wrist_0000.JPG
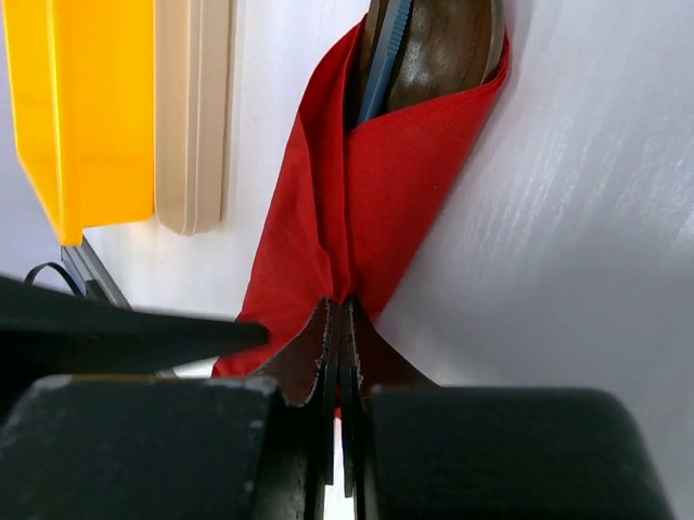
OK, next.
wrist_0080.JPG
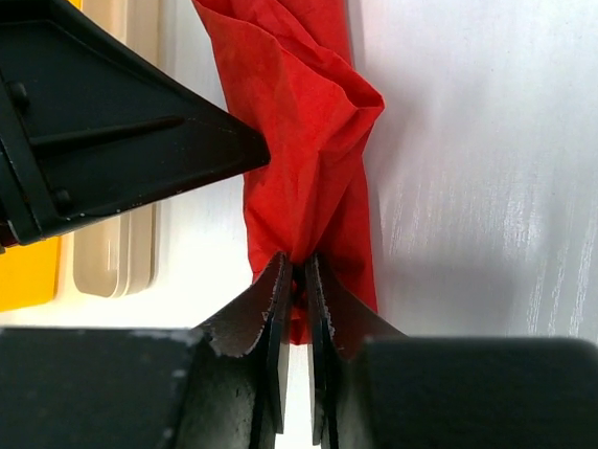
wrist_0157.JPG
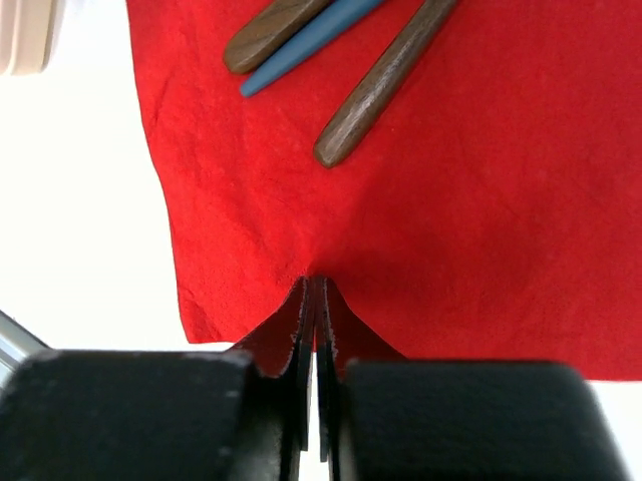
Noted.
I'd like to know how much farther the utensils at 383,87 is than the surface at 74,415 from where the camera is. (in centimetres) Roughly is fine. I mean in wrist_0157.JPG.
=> 9
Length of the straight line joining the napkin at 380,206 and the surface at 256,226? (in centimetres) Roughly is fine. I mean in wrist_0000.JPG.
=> 10
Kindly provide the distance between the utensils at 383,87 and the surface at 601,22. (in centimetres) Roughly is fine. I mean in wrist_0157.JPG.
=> 6
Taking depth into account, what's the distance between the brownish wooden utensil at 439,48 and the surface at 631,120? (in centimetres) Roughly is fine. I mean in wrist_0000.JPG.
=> 5
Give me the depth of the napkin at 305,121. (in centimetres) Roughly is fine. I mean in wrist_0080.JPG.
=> 13
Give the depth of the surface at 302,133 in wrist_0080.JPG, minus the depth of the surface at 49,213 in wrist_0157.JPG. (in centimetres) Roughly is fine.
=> -6
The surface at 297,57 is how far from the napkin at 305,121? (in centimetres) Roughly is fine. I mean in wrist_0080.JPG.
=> 3
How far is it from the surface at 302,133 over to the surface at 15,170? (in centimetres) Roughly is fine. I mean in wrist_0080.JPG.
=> 8
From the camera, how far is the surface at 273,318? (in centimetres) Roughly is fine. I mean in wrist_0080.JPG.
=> 9
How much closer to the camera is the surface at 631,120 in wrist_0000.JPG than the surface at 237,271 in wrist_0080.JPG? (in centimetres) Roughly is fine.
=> 10
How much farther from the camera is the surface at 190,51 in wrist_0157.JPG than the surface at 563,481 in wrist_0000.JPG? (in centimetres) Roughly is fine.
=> 11
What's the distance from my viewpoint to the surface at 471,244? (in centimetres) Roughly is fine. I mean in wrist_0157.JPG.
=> 13
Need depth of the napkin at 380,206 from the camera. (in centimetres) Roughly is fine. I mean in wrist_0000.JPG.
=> 13
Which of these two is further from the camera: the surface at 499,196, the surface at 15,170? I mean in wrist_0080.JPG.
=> surface at 499,196
